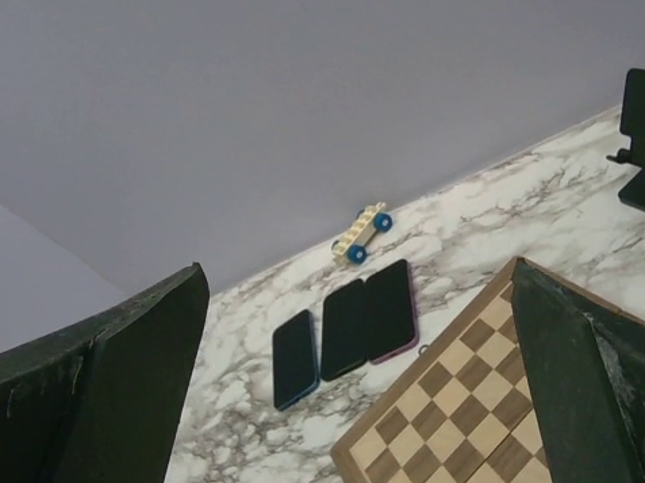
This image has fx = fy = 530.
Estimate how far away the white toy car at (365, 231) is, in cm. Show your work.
Physical span ≈ 10.4 cm
Edge pixels: (340, 262), (384, 209)
Apparent span = √((384 − 340)² + (262 − 209)²) = 69 px
Distance = focal length × physical span / apparent span = 530 × 10.4 / 69 = 79.9 cm
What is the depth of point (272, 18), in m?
0.67
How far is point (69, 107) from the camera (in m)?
0.78
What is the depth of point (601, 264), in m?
0.54
